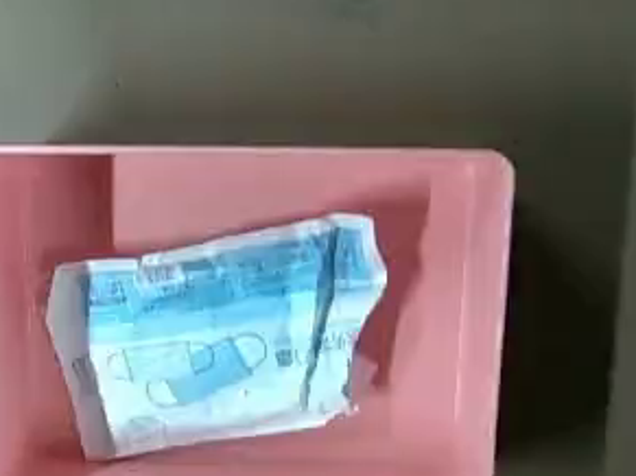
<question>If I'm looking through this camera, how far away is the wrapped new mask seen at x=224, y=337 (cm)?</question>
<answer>about 57.0 cm</answer>
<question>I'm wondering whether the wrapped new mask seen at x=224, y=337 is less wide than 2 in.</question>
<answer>no</answer>
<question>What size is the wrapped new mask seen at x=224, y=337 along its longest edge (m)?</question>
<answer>about 0.217 m</answer>
